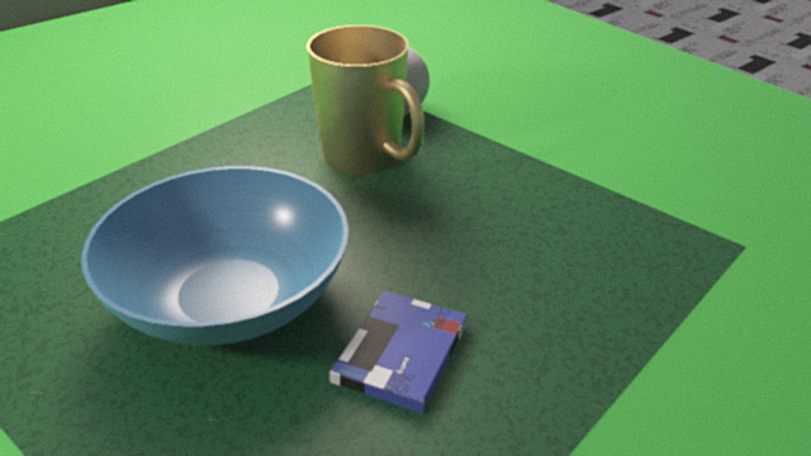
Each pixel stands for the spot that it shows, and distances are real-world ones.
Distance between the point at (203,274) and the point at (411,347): 6.5in
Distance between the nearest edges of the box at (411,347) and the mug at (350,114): 5.5in
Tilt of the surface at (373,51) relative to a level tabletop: 88 deg
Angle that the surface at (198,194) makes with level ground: 64 deg
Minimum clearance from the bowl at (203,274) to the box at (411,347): 1.3in
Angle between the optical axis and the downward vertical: 53 deg
